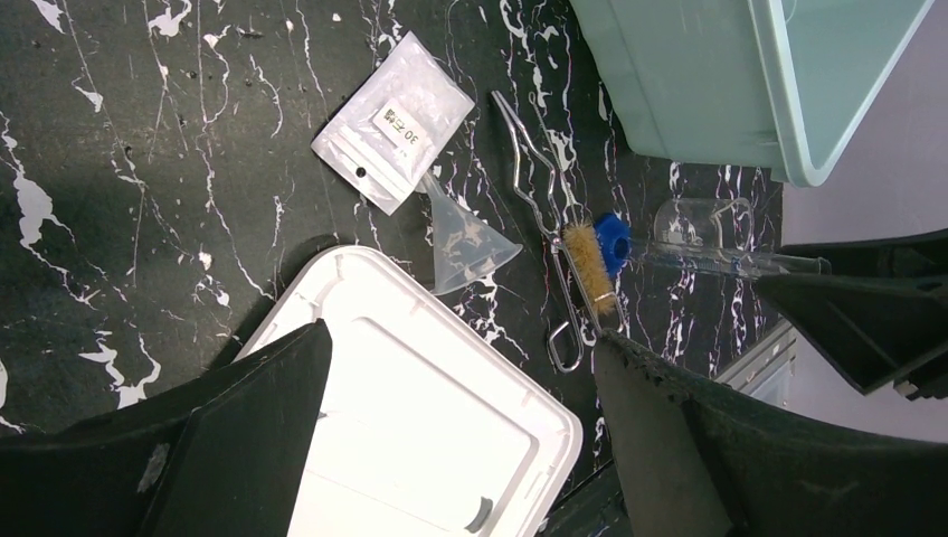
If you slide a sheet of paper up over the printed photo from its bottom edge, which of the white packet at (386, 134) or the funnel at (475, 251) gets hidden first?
the funnel
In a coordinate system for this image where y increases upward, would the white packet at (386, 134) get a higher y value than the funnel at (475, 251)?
yes
